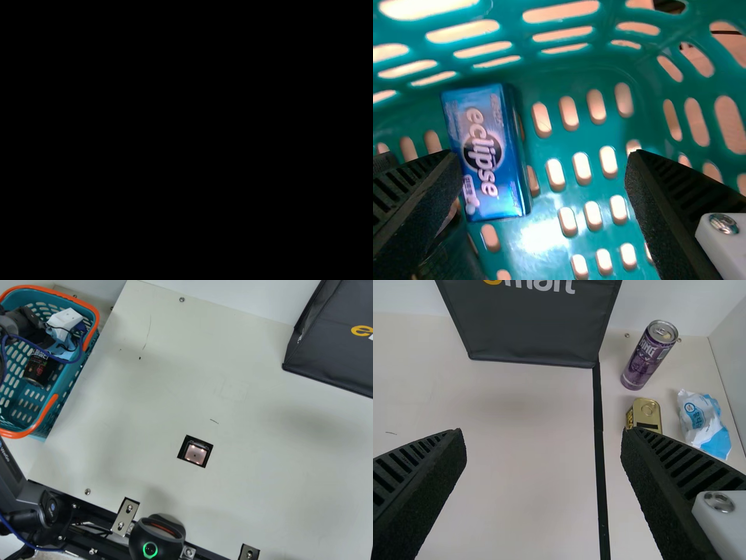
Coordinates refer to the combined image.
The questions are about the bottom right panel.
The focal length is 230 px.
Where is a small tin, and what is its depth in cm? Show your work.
Position in the image: (645, 415)
Edge pixels: (626, 412), (660, 416)
Span in the image = sqrt((660 - 626)^2 + (416 - 412)^2) = 34 px
Real span: about 6.4 cm
Depth = focal length * real span / span in the image = 230 * 6.4 / 34 = 43.3 cm
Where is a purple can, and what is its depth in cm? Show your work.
Position in the image: (648, 356)
Edge pixels: (624, 386), (670, 322)
Span in the image = sqrt((670 - 624)^2 + (386 - 322)^2) = 79 px
Real span: about 15.8 cm
Depth = focal length * real span / span in the image = 230 * 15.8 / 79 = 46.0 cm
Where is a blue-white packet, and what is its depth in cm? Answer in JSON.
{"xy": [704, 422], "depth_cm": 43.6}
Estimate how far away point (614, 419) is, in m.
0.488
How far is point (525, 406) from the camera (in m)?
0.485
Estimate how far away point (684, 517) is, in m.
0.062
